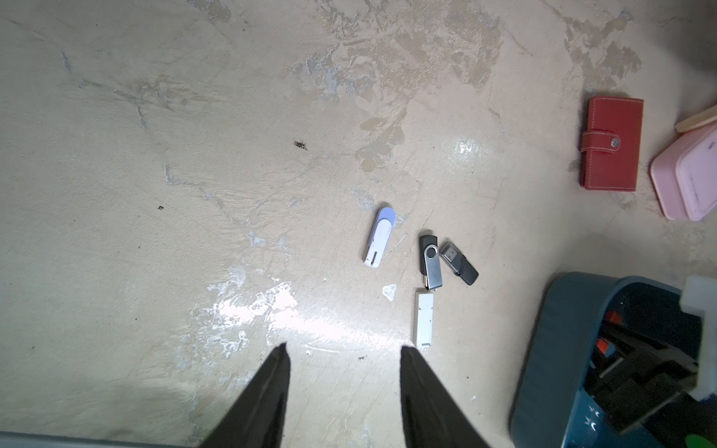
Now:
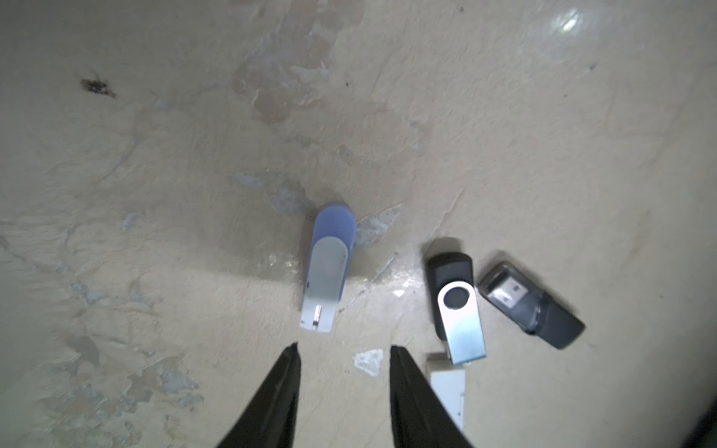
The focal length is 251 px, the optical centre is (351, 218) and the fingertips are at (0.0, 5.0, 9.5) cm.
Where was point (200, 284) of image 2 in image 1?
[317, 239]
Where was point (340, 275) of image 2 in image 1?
[386, 239]
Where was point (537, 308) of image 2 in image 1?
[460, 263]
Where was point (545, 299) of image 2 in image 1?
[463, 259]
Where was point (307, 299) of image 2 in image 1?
[371, 248]
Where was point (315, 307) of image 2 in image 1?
[373, 253]
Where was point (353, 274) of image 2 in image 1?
[388, 242]
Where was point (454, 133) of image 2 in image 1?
[430, 187]
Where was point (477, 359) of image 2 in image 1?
[438, 287]
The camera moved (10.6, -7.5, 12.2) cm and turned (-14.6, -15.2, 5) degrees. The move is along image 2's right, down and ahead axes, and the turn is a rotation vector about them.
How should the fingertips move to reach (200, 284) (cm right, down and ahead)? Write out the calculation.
In image 1: (317, 239)
Lens distortion: small
Without the rotation = (317, 239) rotated by (14.6, 15.2, -5) degrees = (383, 174)
Parallax in x = 383 - 200 = 183 px
Pixels from centre = 383 - 351 = 32 px
Depth = (focal length * move right - pixels from centre * move ahead) / parallax = (251 * 10.6 - 32 * 12.2) / 183 = (2660.6 - 390.4) / 183 = 2270.2 / 183 = 12.4 cm
Right of the camera ≈ -7.4 cm
Down from the camera ≈ 3.0 cm
From the fingertips = (right, down, depth) - fingertips = (-7.4, 3.0, 12.4) - (0.0, 5.0, 9.5) = (-7.4, -2.0, 2.9) cm
Would closing now pinch that exact spot? no
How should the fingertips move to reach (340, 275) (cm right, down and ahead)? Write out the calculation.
In image 1: (386, 239)
Lens distortion: small
Without the rotation = (386, 239) rotated by (14.6, 15.2, -5) degrees = (458, 167)
Parallax in x = 458 - 340 = 118 px
Pixels from centre = 458 - 351 = 107 px
Depth = (focal length * move right - pixels from centre * move ahead) / parallax = (251 * 10.6 - 107 * 12.2) / 118 = (2660.6 - 1305.4) / 118 = 1355.2 / 118 = 11.5 cm
Right of the camera ≈ -0.5 cm
Down from the camera ≈ 2.4 cm
From the fingertips = (right, down, depth) - fingertips = (-0.5, 2.4, 11.5) - (0.0, 5.0, 9.5) = (-0.5, -2.6, 2.0) cm
Would closing now pinch that exact spot? no
